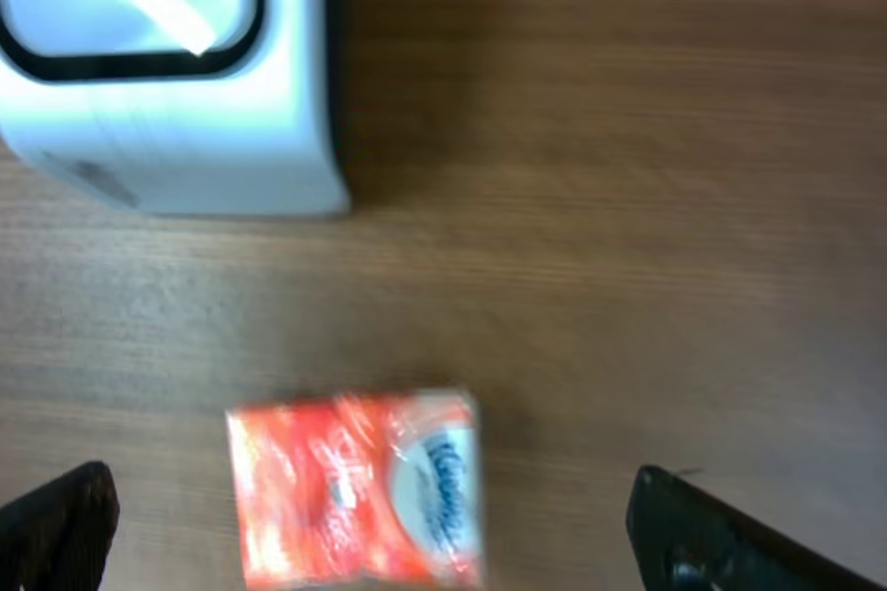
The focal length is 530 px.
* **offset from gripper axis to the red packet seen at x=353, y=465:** 0.5 cm left, 3.5 cm down
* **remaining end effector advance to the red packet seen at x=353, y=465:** 4.5 cm
